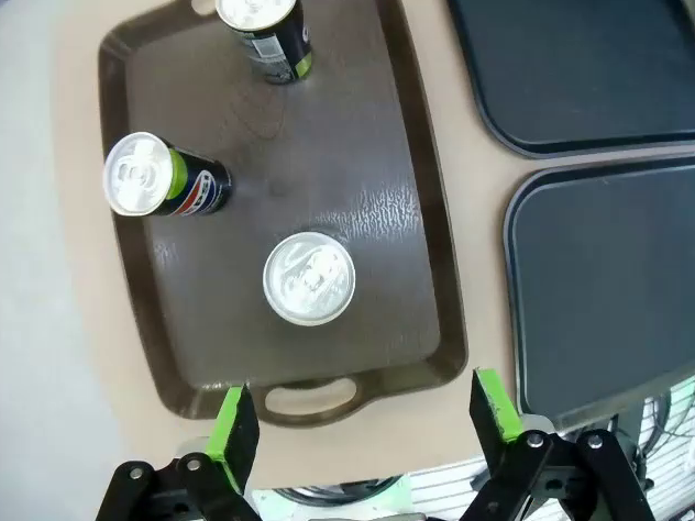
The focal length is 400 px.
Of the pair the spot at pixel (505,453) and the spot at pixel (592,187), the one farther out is the spot at pixel (592,187).
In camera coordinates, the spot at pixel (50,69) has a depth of 31.9 cm.
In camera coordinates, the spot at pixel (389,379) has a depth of 33.8 cm.
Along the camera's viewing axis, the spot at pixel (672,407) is 50.6 cm out.
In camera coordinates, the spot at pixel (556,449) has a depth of 8.7 cm.
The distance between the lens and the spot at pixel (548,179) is 32.3 cm.
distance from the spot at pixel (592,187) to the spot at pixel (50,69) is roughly 58.4 cm
